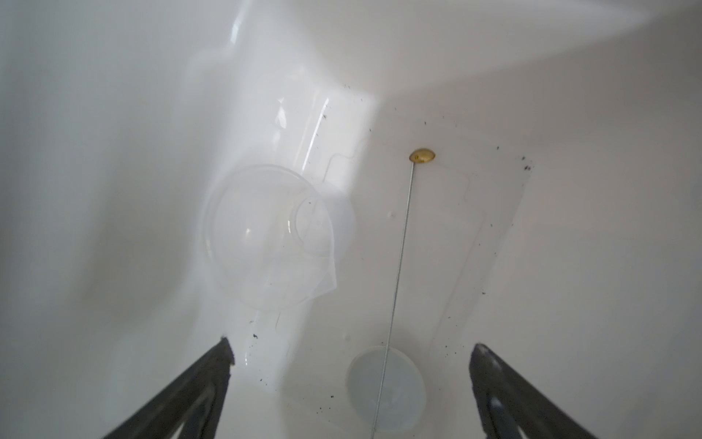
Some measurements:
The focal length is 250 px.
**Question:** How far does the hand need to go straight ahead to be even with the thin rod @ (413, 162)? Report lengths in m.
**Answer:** Approx. 0.138m

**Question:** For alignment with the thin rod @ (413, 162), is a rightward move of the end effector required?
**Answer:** Yes

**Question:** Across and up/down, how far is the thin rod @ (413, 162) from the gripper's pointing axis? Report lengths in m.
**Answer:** 0.055m to the right and 0.036m up

